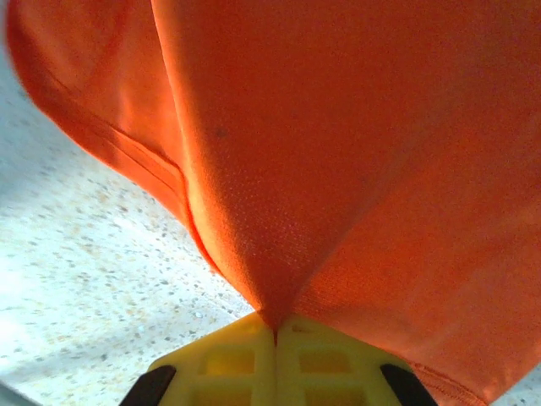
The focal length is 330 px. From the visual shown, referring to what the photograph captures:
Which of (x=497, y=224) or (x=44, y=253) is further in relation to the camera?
(x=44, y=253)

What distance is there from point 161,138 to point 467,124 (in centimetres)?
15.8

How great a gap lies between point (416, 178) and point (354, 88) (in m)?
0.06

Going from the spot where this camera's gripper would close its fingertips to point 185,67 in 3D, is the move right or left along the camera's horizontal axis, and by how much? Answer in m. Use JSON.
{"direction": "left", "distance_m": 0.040}

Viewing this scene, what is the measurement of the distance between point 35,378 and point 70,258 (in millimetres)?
97

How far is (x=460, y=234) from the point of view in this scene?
0.17 meters

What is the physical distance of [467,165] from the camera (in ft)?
0.54

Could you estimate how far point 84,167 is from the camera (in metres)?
0.20

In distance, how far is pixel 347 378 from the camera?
0.197 feet

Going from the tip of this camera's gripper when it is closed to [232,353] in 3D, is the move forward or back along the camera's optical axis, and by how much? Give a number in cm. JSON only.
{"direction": "back", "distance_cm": 2.2}

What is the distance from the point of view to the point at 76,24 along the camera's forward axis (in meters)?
0.17

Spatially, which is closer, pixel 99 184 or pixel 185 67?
pixel 185 67

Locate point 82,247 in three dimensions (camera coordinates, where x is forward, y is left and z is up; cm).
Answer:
(21.0, 12.1, -2.6)

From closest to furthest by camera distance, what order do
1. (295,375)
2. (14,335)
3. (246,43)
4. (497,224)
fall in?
1. (295,375)
2. (246,43)
3. (497,224)
4. (14,335)

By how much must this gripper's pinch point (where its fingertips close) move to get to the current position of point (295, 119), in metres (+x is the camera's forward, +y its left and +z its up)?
(0.060, -0.010, 0.075)

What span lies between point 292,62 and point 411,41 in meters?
0.06

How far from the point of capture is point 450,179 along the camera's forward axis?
0.546 ft

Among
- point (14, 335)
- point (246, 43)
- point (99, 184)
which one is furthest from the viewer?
point (14, 335)

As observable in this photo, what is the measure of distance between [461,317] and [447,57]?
0.447 ft

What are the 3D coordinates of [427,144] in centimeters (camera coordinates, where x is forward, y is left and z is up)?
(16.3, -7.7, 3.1)

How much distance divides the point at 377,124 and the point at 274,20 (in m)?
0.07

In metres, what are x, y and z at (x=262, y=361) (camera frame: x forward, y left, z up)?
(0.065, 0.002, -0.031)

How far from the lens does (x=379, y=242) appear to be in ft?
0.55

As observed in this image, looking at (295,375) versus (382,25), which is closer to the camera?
(295,375)

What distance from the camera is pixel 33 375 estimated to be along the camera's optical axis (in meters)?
0.23

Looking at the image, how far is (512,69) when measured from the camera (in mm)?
158

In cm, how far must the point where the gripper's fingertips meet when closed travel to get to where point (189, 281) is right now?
12.7
